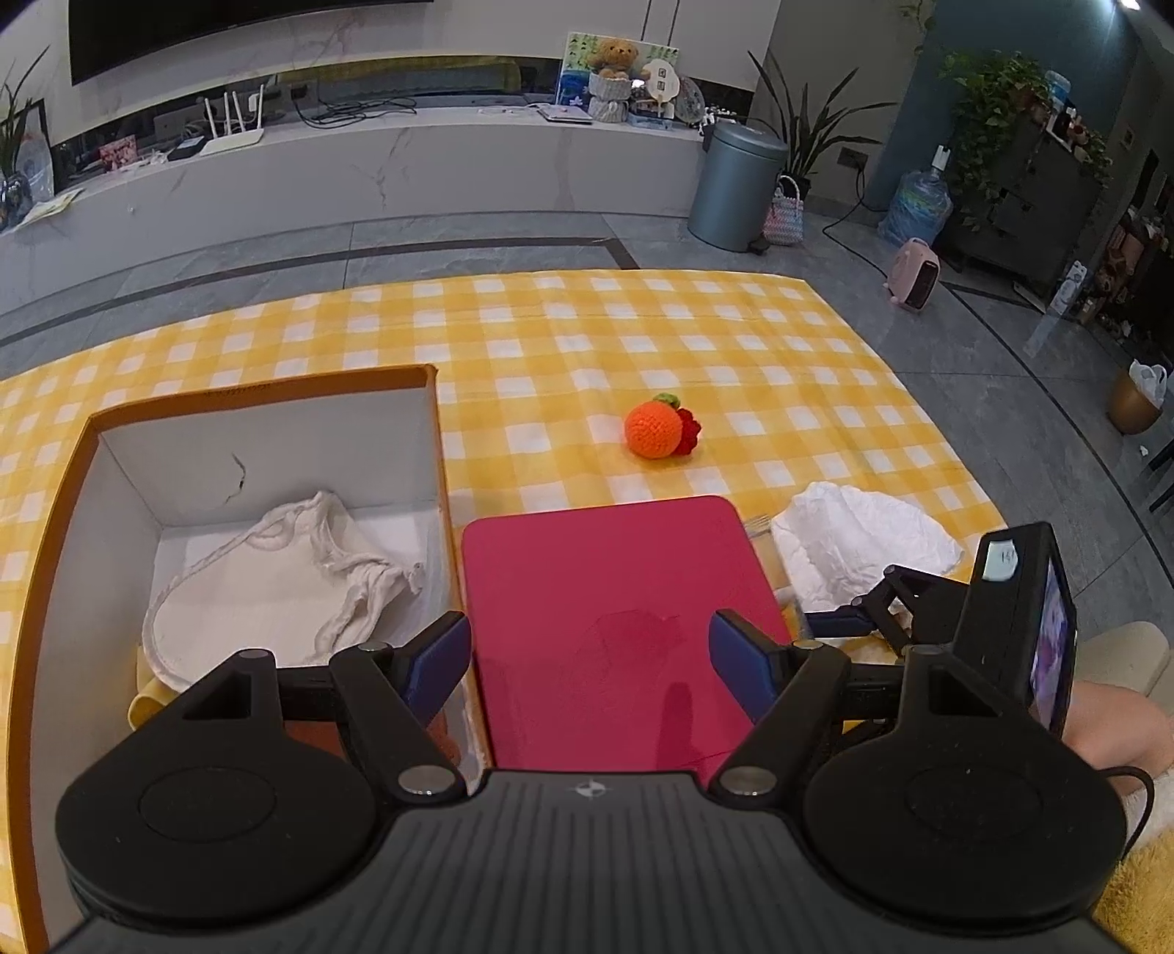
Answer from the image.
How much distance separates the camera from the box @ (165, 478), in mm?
around 255 mm
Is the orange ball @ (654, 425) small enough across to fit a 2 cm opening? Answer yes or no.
no
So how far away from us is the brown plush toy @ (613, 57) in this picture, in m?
around 1.306 m
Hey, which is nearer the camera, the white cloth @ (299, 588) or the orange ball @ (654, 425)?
the white cloth
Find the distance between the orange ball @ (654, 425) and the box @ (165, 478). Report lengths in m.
around 0.324 m
